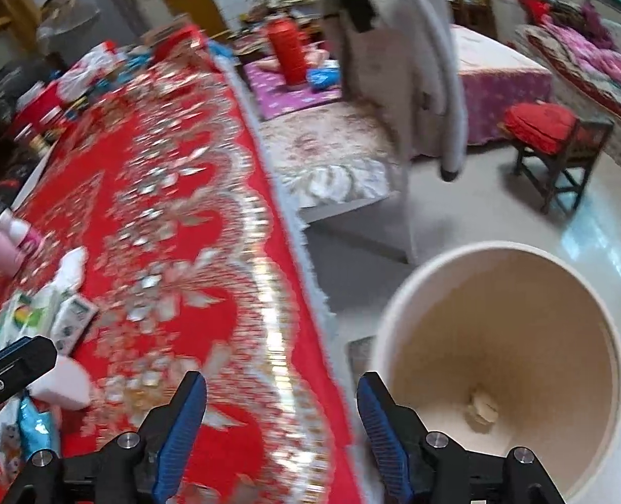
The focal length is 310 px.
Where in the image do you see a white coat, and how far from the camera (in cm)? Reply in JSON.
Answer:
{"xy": [401, 52], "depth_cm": 50.1}

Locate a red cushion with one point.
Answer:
(548, 143)

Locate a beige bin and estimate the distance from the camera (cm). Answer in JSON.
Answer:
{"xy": [497, 345], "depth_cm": 36.7}

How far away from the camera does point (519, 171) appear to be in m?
1.198

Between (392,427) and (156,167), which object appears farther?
(156,167)

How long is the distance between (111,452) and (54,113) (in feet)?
3.799

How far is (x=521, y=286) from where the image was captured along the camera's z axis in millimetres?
285

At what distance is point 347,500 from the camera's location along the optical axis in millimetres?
151

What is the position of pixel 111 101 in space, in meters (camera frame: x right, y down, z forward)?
(-0.516, -0.438, 0.656)

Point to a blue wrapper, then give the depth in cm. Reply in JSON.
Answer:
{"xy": [34, 426], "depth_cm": 18.0}

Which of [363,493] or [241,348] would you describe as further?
[241,348]

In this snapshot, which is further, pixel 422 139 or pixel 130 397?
pixel 422 139

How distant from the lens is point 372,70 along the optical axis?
75.2 cm

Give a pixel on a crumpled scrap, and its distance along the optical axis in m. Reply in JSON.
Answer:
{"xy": [484, 409], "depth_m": 0.361}

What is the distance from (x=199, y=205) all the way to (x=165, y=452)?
0.987 feet

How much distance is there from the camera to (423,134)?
682 millimetres

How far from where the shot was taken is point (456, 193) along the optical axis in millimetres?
1234

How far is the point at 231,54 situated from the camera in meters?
0.872

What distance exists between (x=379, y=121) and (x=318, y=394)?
843 mm

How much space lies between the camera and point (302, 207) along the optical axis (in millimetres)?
765

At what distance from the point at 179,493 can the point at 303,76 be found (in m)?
1.324

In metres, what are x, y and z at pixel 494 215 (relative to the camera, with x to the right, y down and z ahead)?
(0.759, -0.175, 1.132)
